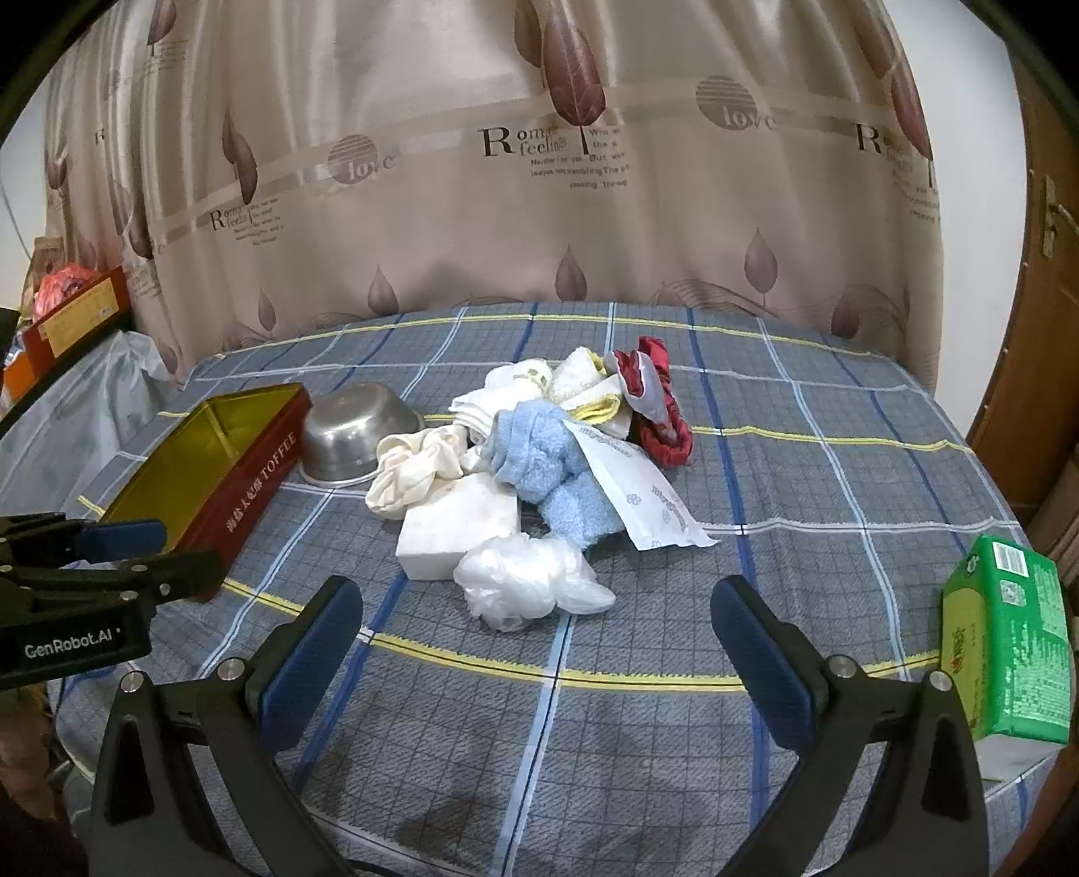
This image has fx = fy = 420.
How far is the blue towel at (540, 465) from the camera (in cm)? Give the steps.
Actual size: about 9.0 cm
Edge pixels: (512, 410), (582, 548)
Apparent size = sqrt((582 - 512)^2 + (548 - 410)^2) = 155 px
Depth = focal length * actual size / apparent size = 420 * 9.0 / 155 = 24.4 cm
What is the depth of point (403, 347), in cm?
52.4
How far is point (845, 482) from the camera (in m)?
0.266
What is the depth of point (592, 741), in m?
0.154
